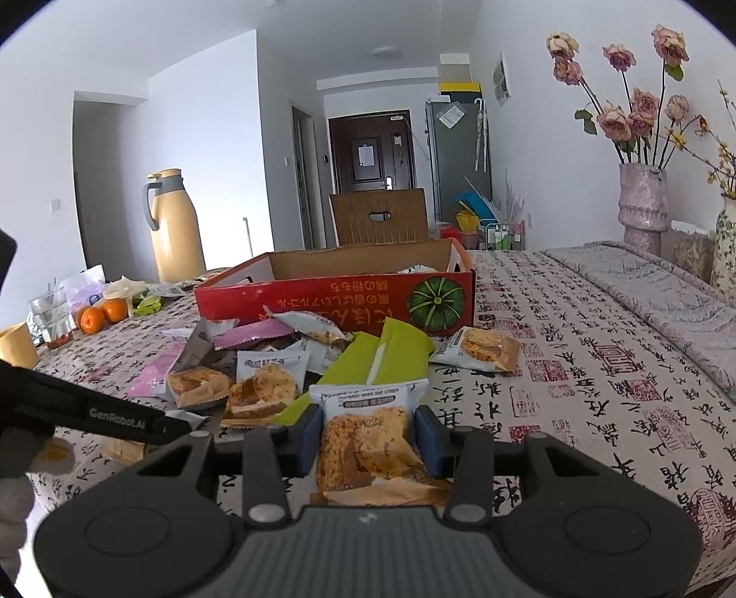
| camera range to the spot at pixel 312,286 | 13.9 in |
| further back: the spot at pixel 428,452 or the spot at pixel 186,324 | The spot at pixel 186,324 |
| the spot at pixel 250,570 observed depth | 1.6 in |
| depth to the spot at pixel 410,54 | 121.4 in |
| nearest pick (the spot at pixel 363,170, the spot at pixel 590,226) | The spot at pixel 590,226 |
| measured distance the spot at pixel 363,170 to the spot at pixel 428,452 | 200.3 in |
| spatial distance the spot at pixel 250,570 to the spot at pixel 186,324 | 20.1 in |
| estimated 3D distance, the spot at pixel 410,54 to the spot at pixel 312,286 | 169.2 in |
